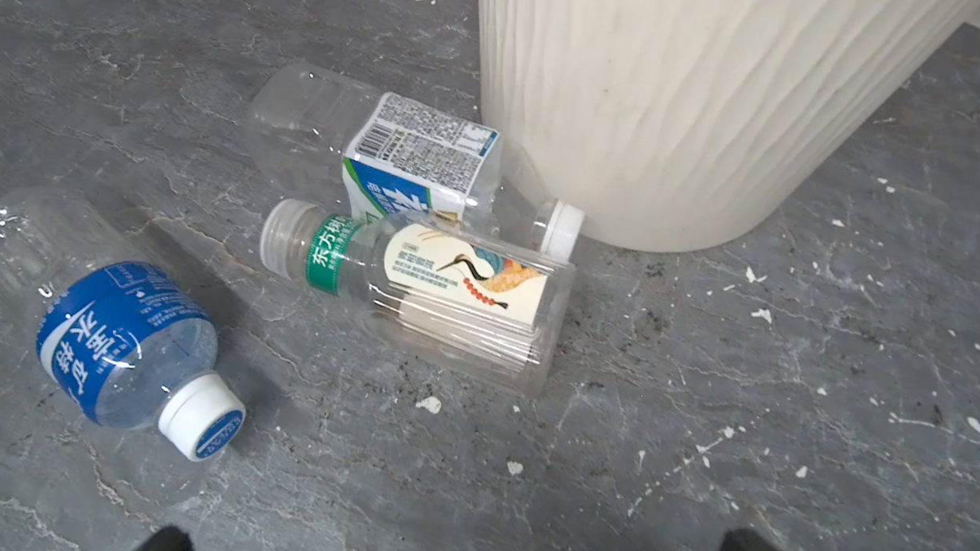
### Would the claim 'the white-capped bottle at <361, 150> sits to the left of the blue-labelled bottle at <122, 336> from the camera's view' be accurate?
No.

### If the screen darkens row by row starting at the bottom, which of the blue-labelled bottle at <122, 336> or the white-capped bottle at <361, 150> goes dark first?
The blue-labelled bottle.

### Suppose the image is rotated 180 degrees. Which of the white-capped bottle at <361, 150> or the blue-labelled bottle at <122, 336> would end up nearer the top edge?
The blue-labelled bottle.

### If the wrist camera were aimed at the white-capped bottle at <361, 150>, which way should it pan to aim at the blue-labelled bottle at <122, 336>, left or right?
Left.

